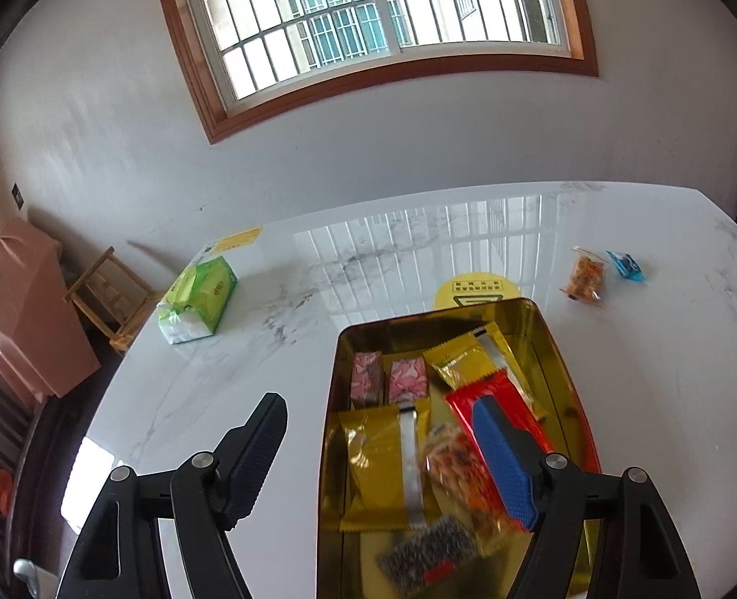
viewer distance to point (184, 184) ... 1104 mm
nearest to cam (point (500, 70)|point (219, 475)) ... Point (219, 475)
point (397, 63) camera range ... 806 mm
